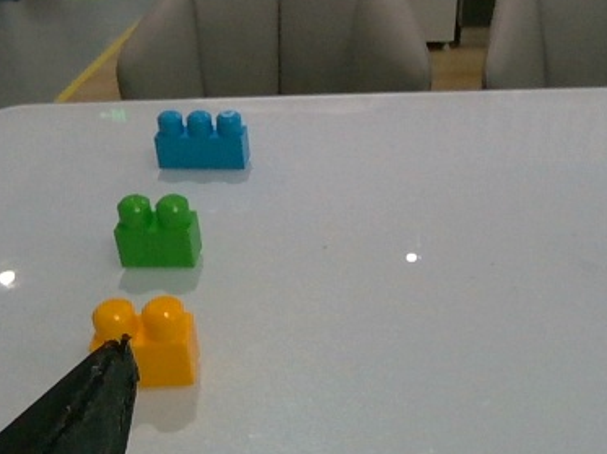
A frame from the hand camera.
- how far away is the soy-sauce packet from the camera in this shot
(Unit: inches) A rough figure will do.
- I don't see the soy-sauce packet anywhere in the frame.
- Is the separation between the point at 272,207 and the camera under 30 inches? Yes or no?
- Yes
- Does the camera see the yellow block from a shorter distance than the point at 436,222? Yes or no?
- Yes
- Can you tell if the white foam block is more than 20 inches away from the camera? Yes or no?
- The camera can't see the white foam block from here.
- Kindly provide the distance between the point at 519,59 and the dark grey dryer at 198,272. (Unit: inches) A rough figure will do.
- I don't see the dark grey dryer anywhere in the frame.
